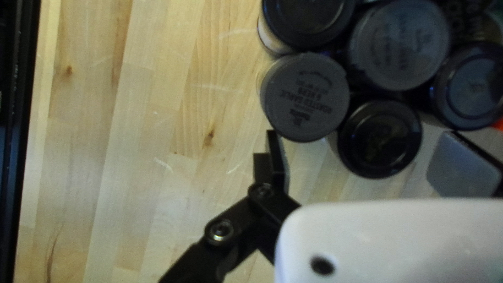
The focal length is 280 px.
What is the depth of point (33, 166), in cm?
26.3
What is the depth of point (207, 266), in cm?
9.2
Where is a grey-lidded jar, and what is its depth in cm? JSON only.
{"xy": [305, 97], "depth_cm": 13.2}
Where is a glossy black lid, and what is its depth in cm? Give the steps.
Position in the image: (380, 138)
Endpoints: (348, 169), (411, 108)
Span in pixels = sqrt((411 - 348)^2 + (169 - 108)^2) = 88 px
Real span: about 4.4 cm
Depth = focal length * real span / span in pixels = 280 * 4.4 / 88 = 14.0 cm
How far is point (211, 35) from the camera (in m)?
0.23
